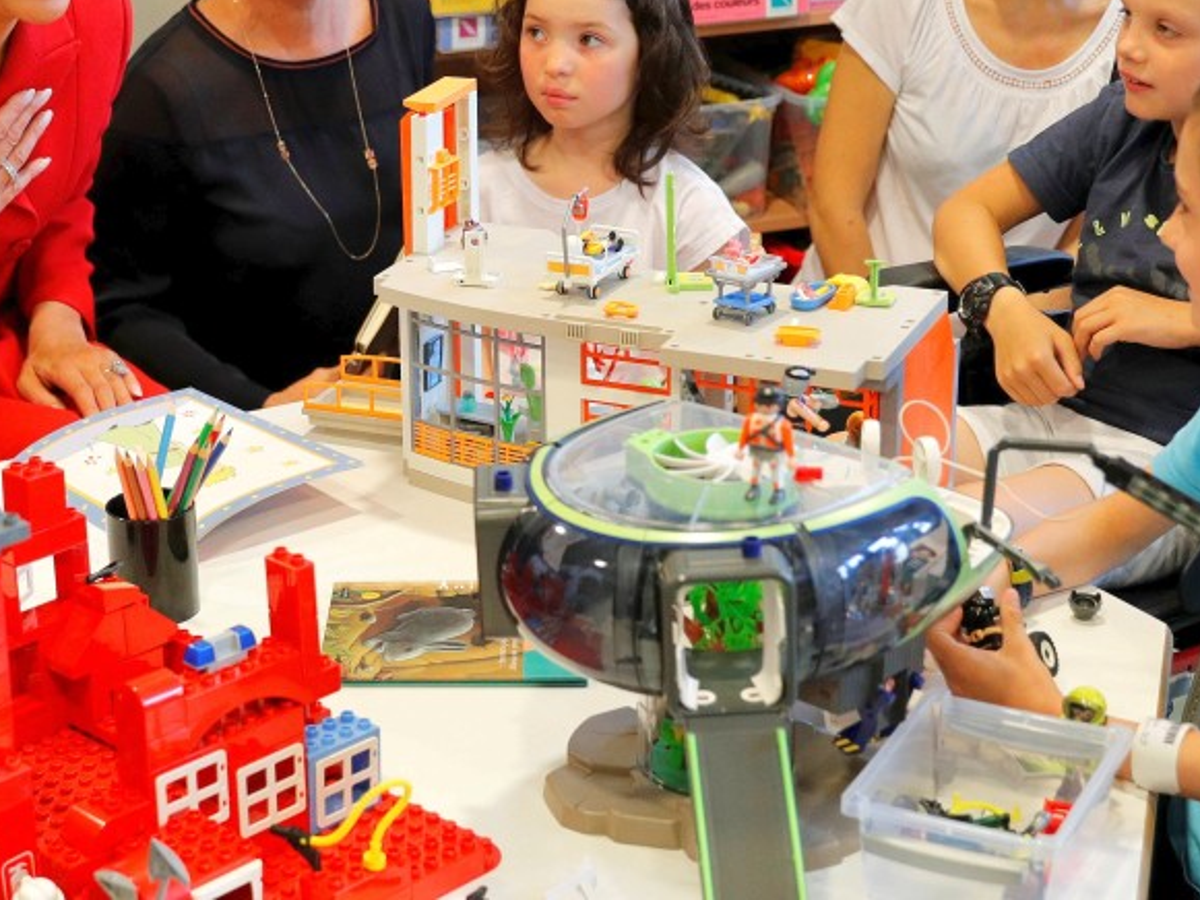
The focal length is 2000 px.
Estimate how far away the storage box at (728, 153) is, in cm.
325.6
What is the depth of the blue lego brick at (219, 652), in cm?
119.6
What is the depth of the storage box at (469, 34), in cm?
312.1
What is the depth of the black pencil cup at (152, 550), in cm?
154.3
